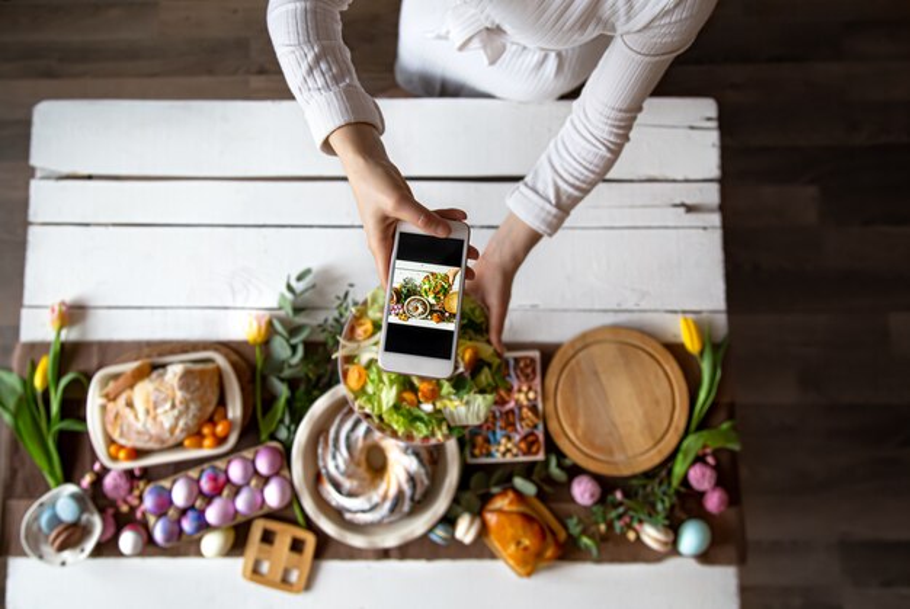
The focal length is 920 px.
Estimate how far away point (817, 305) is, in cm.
206.2
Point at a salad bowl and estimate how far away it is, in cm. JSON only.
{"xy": [415, 393], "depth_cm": 140.1}
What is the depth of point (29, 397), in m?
1.625
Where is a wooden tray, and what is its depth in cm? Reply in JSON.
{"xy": [615, 401], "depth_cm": 160.6}
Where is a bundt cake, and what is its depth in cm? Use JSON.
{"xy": [371, 471], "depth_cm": 156.7}
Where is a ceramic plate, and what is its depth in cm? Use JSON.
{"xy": [333, 516], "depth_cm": 156.4}
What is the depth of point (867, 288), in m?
2.071
